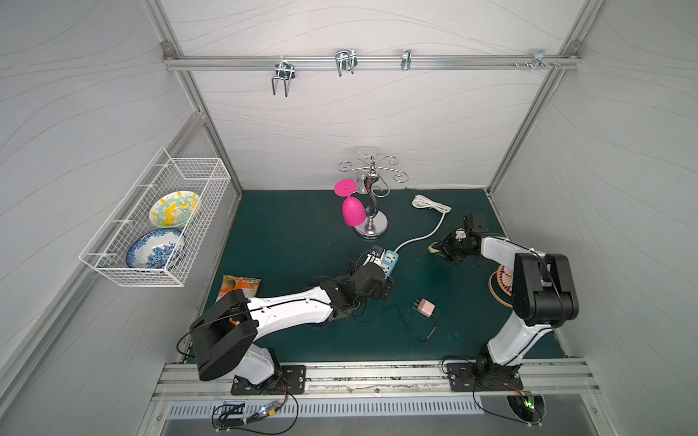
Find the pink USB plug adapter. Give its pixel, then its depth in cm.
(424, 306), 86.6 cm
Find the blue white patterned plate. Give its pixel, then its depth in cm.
(153, 249), 63.5 cm
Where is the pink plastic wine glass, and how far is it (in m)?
(353, 212), 0.933 m
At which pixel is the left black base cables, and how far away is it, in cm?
(220, 422), 68.7 cm
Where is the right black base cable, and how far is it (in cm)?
(478, 406), 69.8 cm
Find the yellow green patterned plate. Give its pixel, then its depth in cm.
(174, 209), 71.7 cm
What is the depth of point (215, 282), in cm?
93.4
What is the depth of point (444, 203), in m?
1.157
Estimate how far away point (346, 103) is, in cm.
95.5
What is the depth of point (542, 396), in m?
0.725
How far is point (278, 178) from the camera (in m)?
1.209
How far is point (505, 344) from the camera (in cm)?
60.7
